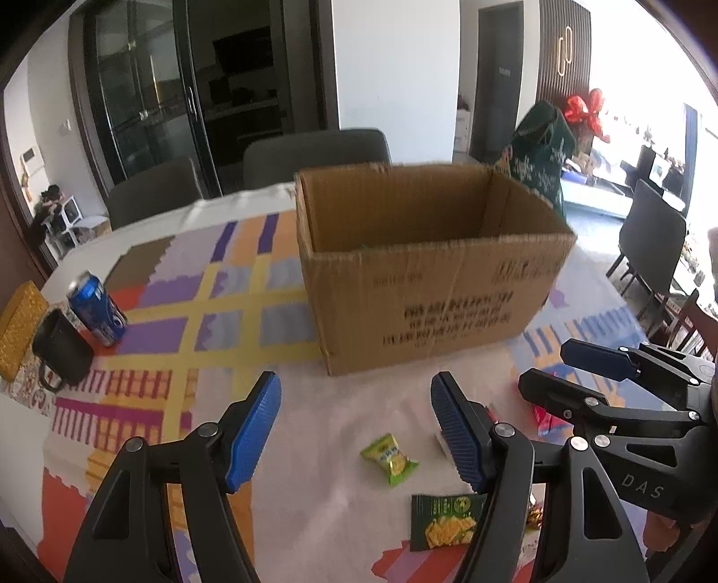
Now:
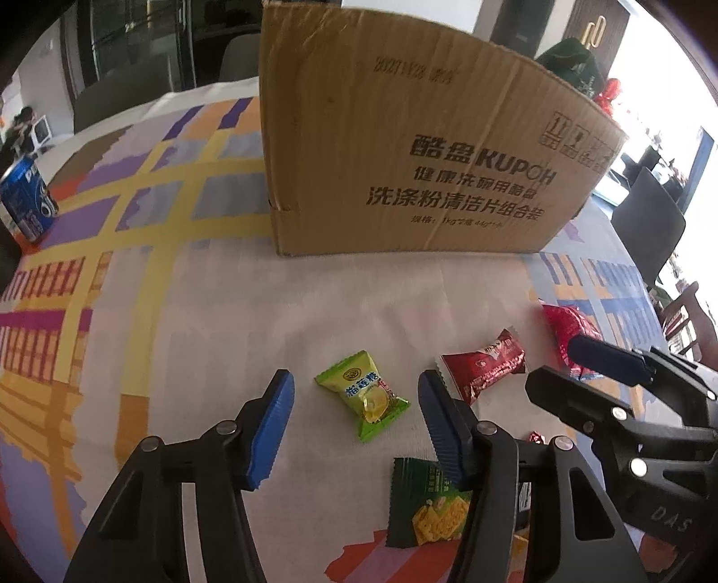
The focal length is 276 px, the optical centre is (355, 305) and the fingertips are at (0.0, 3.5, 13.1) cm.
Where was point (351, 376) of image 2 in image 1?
[382, 449]
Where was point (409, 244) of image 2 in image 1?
[416, 356]
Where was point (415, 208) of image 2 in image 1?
[414, 340]
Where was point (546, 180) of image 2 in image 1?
[507, 298]
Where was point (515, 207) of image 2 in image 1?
[487, 320]
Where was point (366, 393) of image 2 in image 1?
[391, 459]
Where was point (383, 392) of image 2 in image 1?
[401, 457]
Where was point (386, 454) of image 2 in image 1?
[406, 493]
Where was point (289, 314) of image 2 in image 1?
[341, 414]
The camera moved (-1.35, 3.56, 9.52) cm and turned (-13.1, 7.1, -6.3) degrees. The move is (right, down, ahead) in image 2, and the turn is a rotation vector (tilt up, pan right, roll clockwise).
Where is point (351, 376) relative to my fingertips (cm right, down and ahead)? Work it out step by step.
Same point in image 1: (382, 449)
Lens distortion: large, but it has little effect on this depth
With the camera's turn undone = (382, 449) rotated by (13.1, -7.1, 6.3) degrees = (336, 376)
Disparity in x = 336 - 351 = -15 px
Pixels from centre = 336 - 355 = -19 px
Depth = (focal length · move right - pixels from centre · move ahead) / disparity = (276 · (-1.35) - (-19) · 9.52) / (-15) = (-372.6 - (-180.88)) / (-15) = -191.72 / (-15) = 12.8 cm
Right of the camera = (x - centre x) · depth / focal length = (351 - 355) · 12.8 / 276 = -0.2 cm
Down from the camera = (y - centre y) · depth / focal length = (376 - 305) · 12.8 / 276 = 3.3 cm
Offset = (right, down, depth) - fingertips = (-0.2, 3.3, 12.8) - (0.0, 3.5, 13.1) = (-0.2, -0.2, -0.3) cm
Between the fingers? yes
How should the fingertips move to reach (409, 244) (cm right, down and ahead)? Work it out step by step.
Same point in image 1: (416, 356)
Lens distortion: too large to triangulate
Estimated depth ≈ 18.2 cm
Right of the camera ≈ 3.7 cm
Down from the camera ≈ -4.1 cm
Offset = (right, down, depth) - fingertips = (3.7, -4.1, 18.2) - (0.0, 3.5, 13.1) = (3.7, -7.6, 5.1) cm
Between the fingers? no
